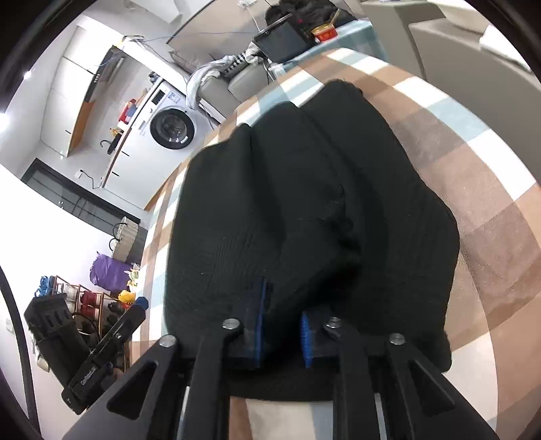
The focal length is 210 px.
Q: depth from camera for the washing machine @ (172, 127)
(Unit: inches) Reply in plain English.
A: 70.6 inches from the camera.
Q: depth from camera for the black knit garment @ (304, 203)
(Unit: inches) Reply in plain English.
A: 6.9 inches from the camera.
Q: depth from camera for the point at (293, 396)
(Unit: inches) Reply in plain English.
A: 4.6 inches from the camera.
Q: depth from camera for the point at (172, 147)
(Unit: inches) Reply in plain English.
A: 75.2 inches from the camera.
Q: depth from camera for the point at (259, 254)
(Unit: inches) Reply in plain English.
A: 6.9 inches from the camera.
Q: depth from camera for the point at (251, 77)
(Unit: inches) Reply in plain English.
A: 51.9 inches from the camera.
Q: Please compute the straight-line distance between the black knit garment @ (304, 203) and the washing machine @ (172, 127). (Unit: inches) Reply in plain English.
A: Estimated: 89.3 inches.
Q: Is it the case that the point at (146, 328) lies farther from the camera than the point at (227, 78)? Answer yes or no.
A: No
